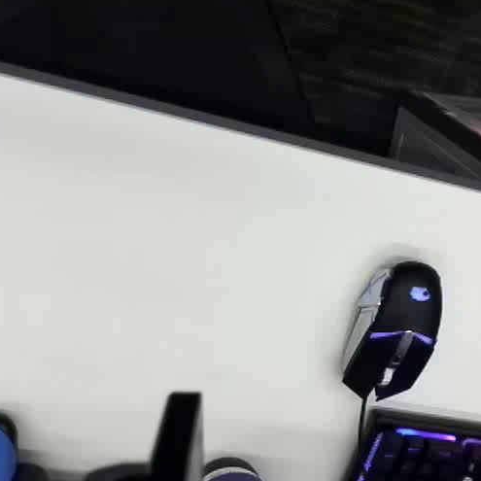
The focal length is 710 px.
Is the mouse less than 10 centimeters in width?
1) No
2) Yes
2)

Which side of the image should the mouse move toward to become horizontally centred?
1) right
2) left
2)

